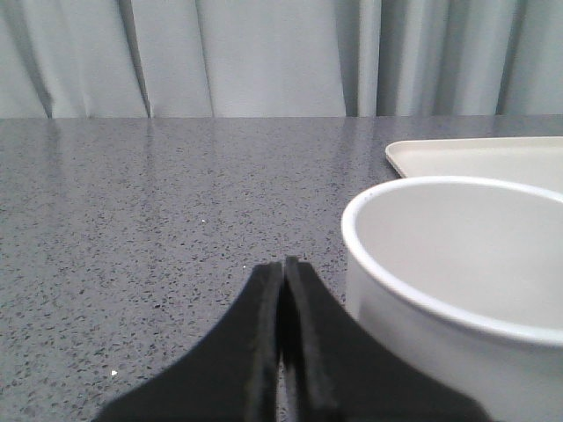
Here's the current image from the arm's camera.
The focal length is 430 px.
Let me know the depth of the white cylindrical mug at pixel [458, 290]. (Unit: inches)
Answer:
6.2 in
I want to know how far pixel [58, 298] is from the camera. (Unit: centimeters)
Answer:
24.0 cm
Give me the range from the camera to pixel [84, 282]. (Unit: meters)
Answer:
0.254 m
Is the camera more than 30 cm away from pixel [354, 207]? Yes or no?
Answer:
No
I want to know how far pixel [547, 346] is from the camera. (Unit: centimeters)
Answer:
9.1 cm
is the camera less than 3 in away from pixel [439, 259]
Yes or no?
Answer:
No
